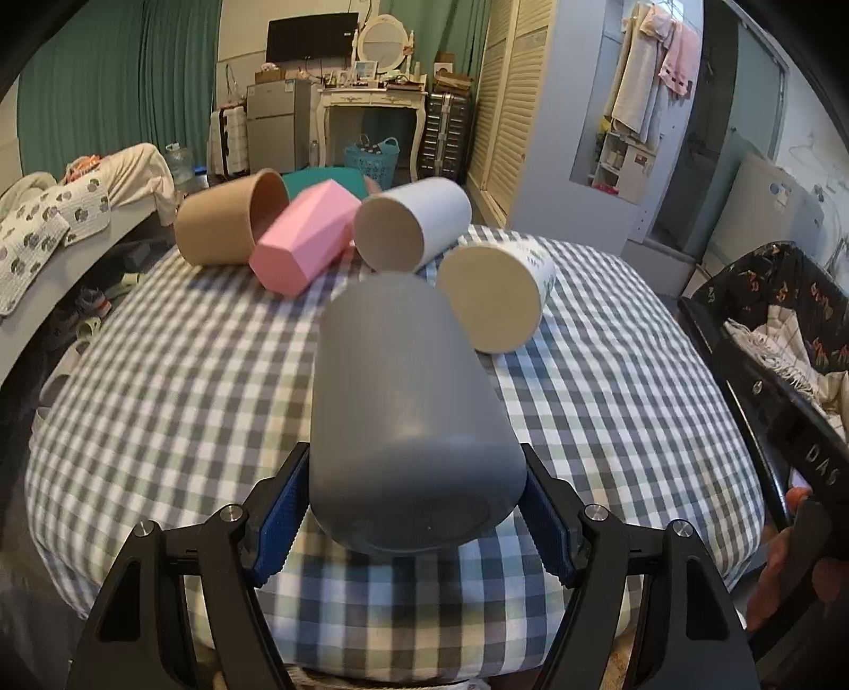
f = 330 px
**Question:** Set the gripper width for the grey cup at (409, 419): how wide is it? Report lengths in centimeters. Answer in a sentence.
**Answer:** The grey cup at (409, 419) measures 6.1 cm across.

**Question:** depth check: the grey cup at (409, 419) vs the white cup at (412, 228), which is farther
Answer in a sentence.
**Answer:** Of the grey cup at (409, 419) and the white cup at (412, 228), the more distant from the viewpoint is the white cup.

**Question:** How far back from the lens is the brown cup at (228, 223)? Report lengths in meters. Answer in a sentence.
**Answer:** Relative to the camera, the brown cup at (228, 223) sits at a depth of 0.209 m.

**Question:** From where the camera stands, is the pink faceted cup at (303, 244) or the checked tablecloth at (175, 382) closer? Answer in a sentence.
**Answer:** When the pink faceted cup at (303, 244) and the checked tablecloth at (175, 382) are compared by distance to the camera, the closer is the checked tablecloth.

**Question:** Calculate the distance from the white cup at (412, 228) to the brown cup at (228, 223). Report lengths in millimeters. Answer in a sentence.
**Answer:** The direct distance between the white cup at (412, 228) and the brown cup at (228, 223) works out to 145 mm.

